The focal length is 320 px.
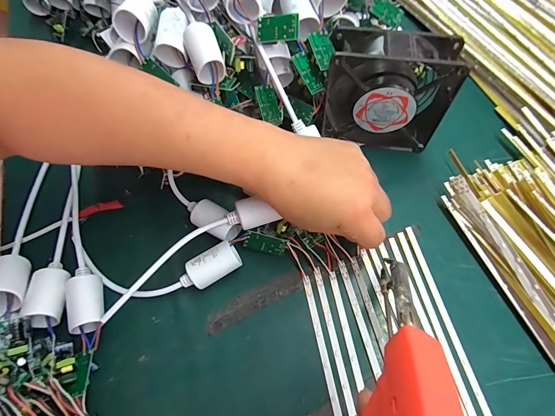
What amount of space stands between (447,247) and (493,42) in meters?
0.29

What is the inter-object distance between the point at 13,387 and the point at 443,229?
0.39m

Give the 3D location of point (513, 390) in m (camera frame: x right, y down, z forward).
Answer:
(0.197, 0.152, 0.252)

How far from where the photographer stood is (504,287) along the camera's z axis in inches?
11.16

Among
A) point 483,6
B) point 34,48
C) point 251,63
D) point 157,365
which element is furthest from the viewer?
point 483,6

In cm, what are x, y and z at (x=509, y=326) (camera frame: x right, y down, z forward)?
(21.1, 10.8, 27.6)

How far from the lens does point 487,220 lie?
0.29 m

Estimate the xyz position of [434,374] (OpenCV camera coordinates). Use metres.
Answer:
(0.078, 0.082, 0.153)

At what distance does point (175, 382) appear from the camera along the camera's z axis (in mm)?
272

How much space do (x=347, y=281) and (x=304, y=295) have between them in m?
0.04

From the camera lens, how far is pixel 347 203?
0.767ft

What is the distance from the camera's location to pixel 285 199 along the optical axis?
0.24 meters

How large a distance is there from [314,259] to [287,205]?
0.09 metres

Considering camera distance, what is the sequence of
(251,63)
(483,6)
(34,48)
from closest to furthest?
(34,48)
(251,63)
(483,6)

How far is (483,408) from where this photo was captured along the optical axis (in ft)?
0.82

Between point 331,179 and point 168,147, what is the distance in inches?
4.73

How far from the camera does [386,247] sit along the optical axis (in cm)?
31.1

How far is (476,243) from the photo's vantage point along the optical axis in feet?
1.00

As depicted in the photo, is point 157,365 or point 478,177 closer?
point 157,365

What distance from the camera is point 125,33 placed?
298 millimetres

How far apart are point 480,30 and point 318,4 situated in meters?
0.28

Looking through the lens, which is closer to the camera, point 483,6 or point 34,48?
point 34,48

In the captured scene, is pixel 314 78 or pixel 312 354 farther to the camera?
pixel 314 78
